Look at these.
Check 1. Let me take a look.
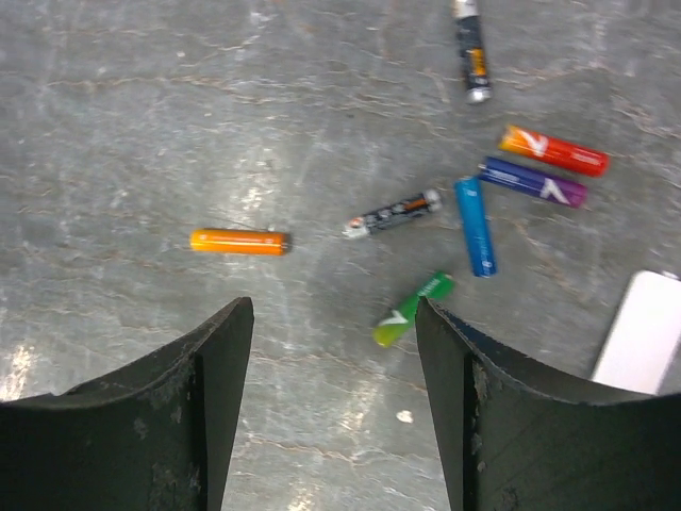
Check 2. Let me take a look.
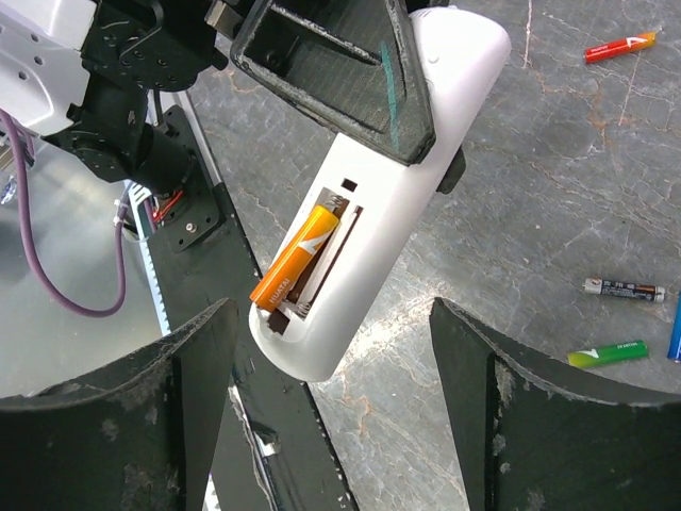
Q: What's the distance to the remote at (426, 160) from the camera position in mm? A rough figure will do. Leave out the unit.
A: 136
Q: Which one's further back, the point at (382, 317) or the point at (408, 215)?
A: point at (382, 317)
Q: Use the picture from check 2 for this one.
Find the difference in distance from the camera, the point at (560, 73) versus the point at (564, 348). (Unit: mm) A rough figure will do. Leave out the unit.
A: 52
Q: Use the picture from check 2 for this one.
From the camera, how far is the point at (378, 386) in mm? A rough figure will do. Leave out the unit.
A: 320
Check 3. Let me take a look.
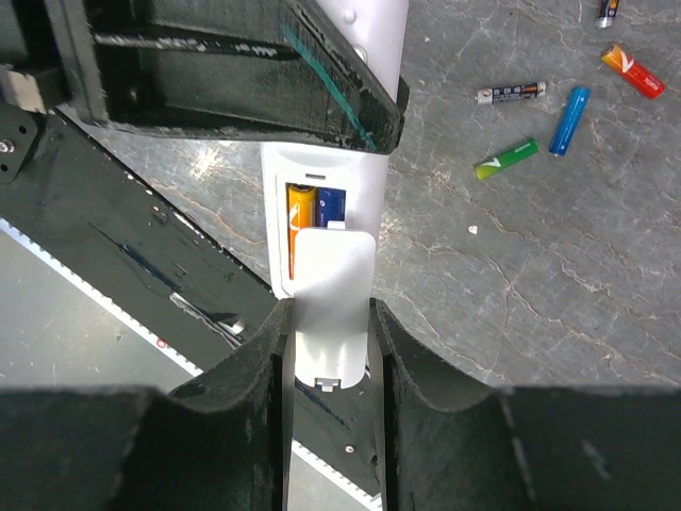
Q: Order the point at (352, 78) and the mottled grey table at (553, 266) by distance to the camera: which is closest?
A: point at (352, 78)
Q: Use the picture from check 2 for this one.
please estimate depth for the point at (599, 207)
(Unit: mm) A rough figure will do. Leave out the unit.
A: 286
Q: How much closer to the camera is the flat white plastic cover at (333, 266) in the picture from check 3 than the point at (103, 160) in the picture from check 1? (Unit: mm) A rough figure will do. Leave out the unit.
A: 59
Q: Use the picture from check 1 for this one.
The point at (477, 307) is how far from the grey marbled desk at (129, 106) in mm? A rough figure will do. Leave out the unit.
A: 187
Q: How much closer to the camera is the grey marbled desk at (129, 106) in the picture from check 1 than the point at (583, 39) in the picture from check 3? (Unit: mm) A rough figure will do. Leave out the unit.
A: 65
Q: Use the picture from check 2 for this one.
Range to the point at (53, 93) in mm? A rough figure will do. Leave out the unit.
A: 319
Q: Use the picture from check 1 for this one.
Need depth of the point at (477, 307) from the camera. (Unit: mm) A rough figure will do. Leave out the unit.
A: 190
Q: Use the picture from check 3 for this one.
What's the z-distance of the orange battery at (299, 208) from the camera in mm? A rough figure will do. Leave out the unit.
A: 146
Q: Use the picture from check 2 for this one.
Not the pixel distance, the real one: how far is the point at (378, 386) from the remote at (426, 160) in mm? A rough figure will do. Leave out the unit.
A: 226
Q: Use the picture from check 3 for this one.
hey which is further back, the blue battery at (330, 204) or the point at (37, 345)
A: point at (37, 345)
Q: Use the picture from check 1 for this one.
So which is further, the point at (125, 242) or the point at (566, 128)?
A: point at (125, 242)
